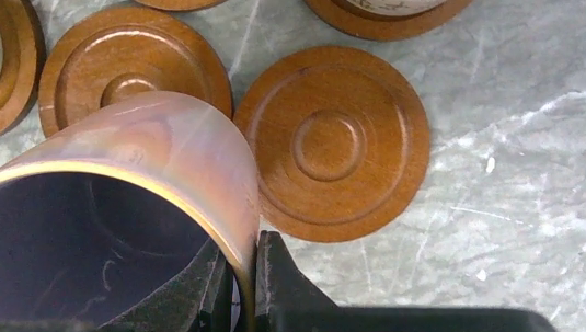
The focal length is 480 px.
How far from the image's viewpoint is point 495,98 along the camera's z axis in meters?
0.268

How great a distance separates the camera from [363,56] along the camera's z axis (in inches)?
9.97

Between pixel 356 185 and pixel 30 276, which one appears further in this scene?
pixel 356 185

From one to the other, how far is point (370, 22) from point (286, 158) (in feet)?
0.275

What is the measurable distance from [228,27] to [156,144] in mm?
149

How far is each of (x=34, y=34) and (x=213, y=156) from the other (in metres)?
0.174

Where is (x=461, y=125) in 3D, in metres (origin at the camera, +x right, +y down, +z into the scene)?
(0.094, -0.022, 0.271)

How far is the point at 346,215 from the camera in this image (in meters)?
0.271

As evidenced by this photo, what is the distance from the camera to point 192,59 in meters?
0.255

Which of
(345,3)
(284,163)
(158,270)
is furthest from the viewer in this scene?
(284,163)

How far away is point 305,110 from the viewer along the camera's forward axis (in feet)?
0.858

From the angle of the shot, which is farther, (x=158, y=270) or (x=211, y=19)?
(x=211, y=19)

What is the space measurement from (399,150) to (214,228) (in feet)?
0.564

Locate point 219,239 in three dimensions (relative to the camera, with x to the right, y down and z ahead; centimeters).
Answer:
(-1.8, 1.8, 11.3)

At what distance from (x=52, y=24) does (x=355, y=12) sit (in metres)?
0.168

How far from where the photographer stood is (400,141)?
0.263m

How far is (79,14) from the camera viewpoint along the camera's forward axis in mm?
261

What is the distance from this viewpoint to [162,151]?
12.7 cm

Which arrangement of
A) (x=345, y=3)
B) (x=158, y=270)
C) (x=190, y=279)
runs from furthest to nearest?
(x=345, y=3)
(x=158, y=270)
(x=190, y=279)

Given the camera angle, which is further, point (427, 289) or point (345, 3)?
point (427, 289)

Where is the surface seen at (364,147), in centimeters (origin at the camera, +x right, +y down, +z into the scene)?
(3.9, -1.0, 26.6)

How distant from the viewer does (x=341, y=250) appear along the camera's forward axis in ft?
0.937
